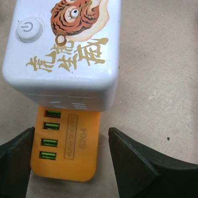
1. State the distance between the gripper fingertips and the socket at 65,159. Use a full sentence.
From the fingertips, the distance to the socket at 65,159 comes to 0.026 meters.
